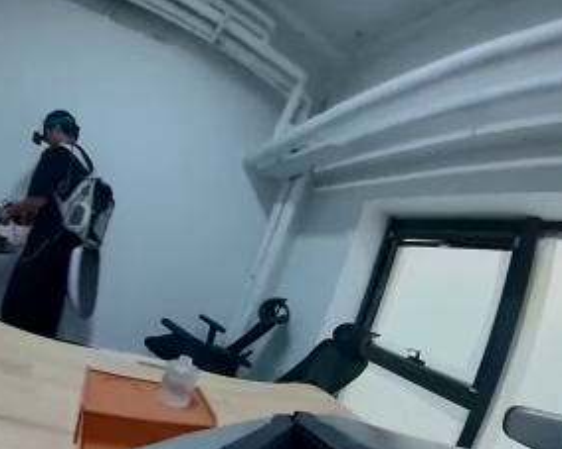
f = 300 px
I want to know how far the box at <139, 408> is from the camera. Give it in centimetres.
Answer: 42.6
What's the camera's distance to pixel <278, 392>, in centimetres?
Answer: 92.9
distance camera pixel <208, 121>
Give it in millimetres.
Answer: 2461
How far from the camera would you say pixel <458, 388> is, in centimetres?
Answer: 114.7
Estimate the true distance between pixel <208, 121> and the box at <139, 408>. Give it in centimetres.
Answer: 238.1
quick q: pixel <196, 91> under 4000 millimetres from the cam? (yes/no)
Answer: Yes.
